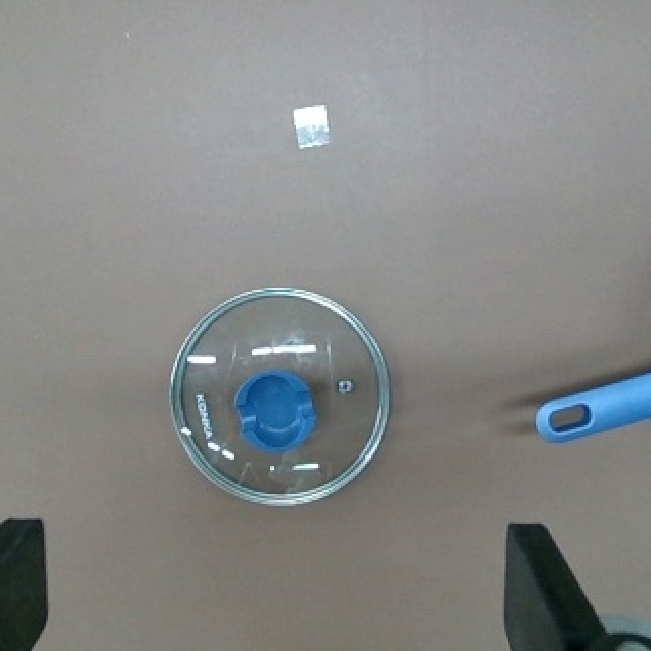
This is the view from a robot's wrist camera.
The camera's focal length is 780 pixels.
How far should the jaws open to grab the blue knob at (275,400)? About 2.1 inches, judging by the image.
